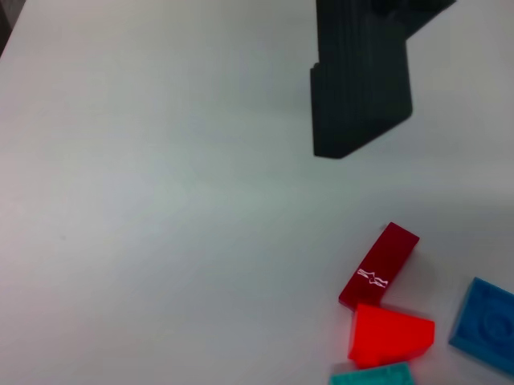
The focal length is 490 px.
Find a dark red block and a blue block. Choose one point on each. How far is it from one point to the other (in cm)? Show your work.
Dark red block: pixel (379, 265), depth: about 21.9 cm
Blue block: pixel (483, 325), depth: about 20.4 cm
Offset across the image: about 4.5 cm
Depth offset = 21.9 - 20.4 = 1.5 cm
Total distance = sqrt(offset across the image^2 + depth offset^2) = sqrt(4.5^2 + 1.5^2) = 4.7 cm
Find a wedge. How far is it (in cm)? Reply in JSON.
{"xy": [391, 334], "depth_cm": 19.7}
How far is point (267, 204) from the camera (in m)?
0.251
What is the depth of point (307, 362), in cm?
20.4
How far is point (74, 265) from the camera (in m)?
0.228
